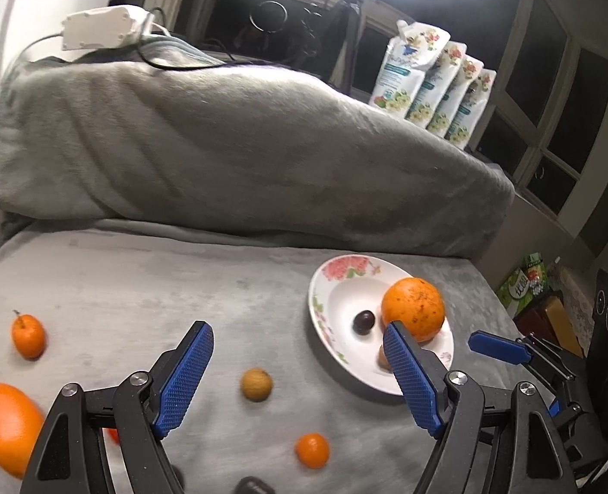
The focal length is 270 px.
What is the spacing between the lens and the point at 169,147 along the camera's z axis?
0.221 meters

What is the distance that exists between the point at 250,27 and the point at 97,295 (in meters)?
1.026

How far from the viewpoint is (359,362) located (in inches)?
9.06

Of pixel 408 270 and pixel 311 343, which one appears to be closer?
pixel 311 343

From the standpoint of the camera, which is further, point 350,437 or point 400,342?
point 350,437

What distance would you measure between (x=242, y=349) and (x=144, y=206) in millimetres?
193

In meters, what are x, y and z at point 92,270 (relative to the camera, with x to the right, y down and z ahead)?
(-0.220, 0.024, 0.211)

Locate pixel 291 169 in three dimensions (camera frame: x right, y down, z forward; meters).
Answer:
(-0.013, -0.080, 0.268)

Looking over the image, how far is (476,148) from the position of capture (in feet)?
4.096

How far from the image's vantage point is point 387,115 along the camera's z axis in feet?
0.918

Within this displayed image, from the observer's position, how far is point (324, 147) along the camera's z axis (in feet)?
0.856

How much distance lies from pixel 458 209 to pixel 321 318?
0.320 meters

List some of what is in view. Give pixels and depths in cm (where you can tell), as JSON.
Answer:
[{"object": "dark plum", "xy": [254, 493]}, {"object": "brown longan", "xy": [256, 384], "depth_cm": 17.6}, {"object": "small orange kumquat", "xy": [312, 450], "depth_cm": 14.8}, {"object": "large oval orange fruit", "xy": [8, 426]}, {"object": "stemmed kumquat", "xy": [28, 337]}]

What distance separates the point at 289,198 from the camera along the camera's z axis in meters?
0.292

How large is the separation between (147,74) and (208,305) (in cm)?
23.2

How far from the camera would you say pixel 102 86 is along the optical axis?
16.4cm

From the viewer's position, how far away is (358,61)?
0.876m

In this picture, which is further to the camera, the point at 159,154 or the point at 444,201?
the point at 444,201
